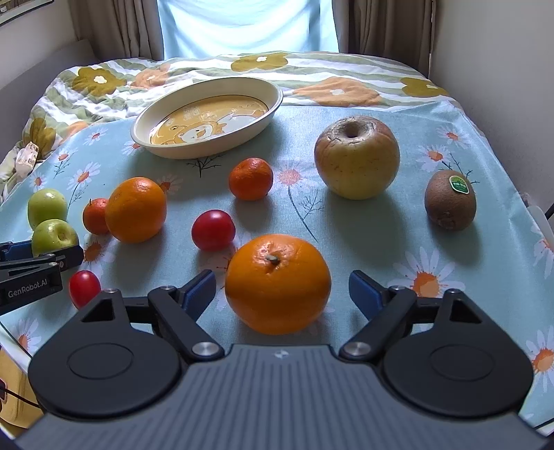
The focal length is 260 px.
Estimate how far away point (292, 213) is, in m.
0.218
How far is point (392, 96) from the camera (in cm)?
76.1
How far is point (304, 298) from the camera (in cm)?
11.5
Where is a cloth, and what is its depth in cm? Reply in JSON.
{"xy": [499, 260], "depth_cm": 16.5}
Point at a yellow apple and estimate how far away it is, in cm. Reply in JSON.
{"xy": [356, 155], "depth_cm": 18.2}
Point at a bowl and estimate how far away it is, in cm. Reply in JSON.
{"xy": [197, 132], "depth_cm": 30.8}
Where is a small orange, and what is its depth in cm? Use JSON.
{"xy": [277, 278], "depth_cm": 11.6}
